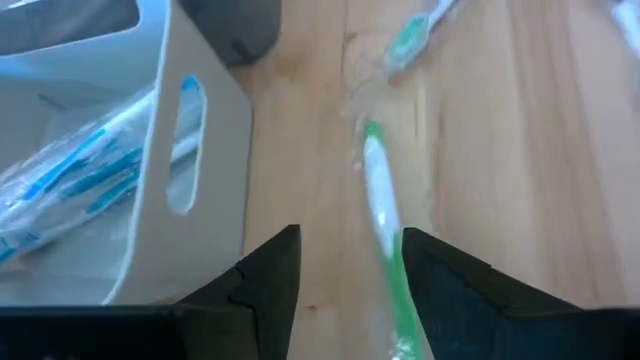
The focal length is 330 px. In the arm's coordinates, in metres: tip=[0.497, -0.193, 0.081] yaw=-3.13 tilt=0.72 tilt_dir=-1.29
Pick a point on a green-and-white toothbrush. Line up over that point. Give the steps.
Green-and-white toothbrush: pixel (385, 230)
Spot straight below the gripper: (368, 257)
Error right in the image ≈ 0.009 m
Error up in the image ≈ 0.012 m
Image right, in the arm's axes = (cos(yaw), sin(yaw)) = (cos(-3.13), sin(-3.13)) = (-1.000, -0.012)
Image up, in the arm's axes = (-sin(yaw), cos(yaw)) = (0.012, -1.000)
Move = error right × image right + error up × image up = 0.009 × (-1.000, -0.012) + 0.012 × (0.012, -1.000) = (-0.009, -0.012) m
Target = tip + move = (0.497, -0.193) + (-0.009, -0.012) = (0.488, -0.205) m
Length of the move = √((-0.009)² + (-0.012)²) = 0.015 m
Lined up to begin with (within 0.02 m)? 0.015 < 0.02, so yes
